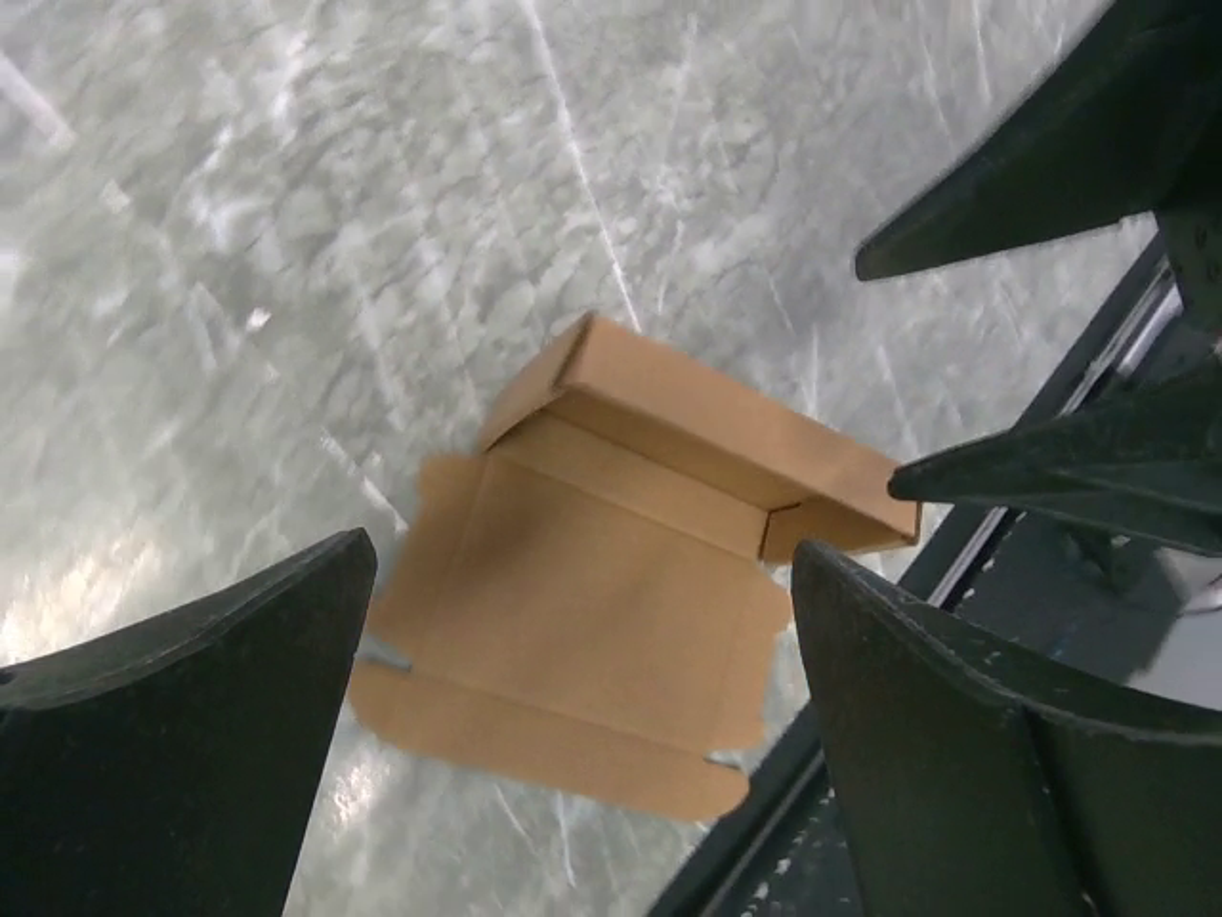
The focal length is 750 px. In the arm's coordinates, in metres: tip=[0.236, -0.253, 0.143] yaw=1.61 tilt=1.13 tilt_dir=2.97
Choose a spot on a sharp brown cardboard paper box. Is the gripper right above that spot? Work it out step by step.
Sharp brown cardboard paper box: at (583, 610)
Going straight down, the gripper lands at: (442, 579)
Error right in the picture ≈ 0.055 m
Error up in the picture ≈ -0.009 m
Picture right, in the arm's axes = (cos(yaw), sin(yaw)) = (cos(1.61), sin(1.61)) = (-0.039, 0.999)
Picture up, in the arm's axes = (-sin(yaw), cos(yaw)) = (-0.999, -0.039)
Move = error right × picture right + error up × picture up = 0.055 × (-0.039, 0.999) + (-0.009) × (-0.999, -0.039) = (0.007, 0.055) m
Target = tip + move = (0.236, -0.253) + (0.007, 0.055) = (0.243, -0.198) m
Distance to move = √(0.007² + 0.055²) = 0.055 m
Lined up (within 0.02 m)? 0.055 ≥ 0.02, so no
